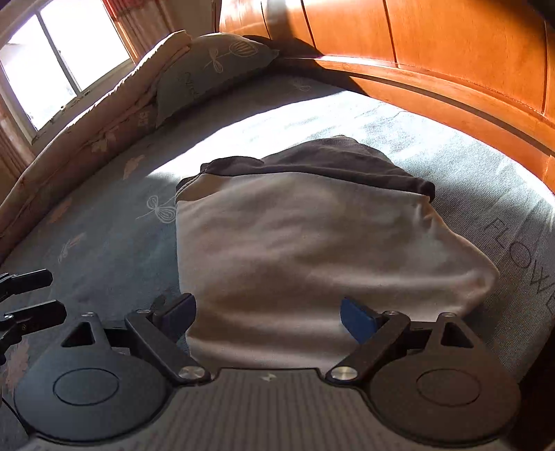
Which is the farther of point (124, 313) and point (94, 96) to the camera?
point (94, 96)

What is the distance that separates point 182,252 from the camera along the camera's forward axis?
22.0 centimetres

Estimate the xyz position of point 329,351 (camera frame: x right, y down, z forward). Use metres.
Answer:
(0.035, 0.065, 0.136)

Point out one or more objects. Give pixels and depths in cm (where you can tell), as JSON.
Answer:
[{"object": "window", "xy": [59, 59]}, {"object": "quilt", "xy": [87, 139], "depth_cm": 74.4}, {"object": "garment", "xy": [312, 250], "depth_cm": 17.4}]

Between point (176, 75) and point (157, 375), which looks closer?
point (157, 375)

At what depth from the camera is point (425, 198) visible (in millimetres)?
148

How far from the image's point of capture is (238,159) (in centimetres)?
30.5

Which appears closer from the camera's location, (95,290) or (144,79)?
(95,290)

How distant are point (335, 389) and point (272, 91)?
2.210 feet

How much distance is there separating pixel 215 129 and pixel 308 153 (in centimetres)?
34.7

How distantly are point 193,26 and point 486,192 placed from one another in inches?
99.25

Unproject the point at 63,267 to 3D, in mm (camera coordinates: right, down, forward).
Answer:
(-407, 57, 391)

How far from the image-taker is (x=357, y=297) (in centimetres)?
14.9

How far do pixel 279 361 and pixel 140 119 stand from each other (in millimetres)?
913

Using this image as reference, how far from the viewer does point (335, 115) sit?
0.377m

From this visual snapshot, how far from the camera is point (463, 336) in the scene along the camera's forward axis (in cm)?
6.6

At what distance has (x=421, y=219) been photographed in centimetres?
14.8

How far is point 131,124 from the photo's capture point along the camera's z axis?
75.9 cm
